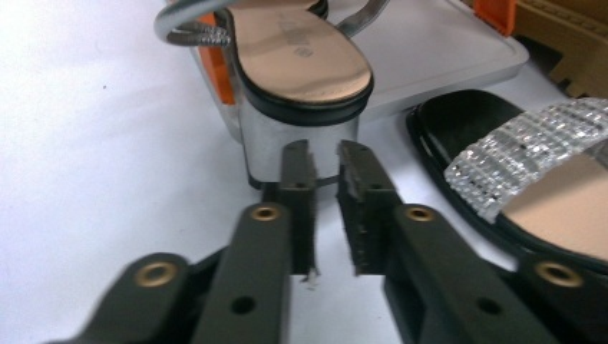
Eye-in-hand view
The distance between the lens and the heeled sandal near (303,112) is 11.4 cm.
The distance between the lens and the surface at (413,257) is 6.4 cm.
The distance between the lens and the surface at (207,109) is 18.3 cm.
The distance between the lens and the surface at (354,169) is 9.0 cm.
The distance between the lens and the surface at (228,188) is 15.3 cm.
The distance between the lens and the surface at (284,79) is 11.9 cm.
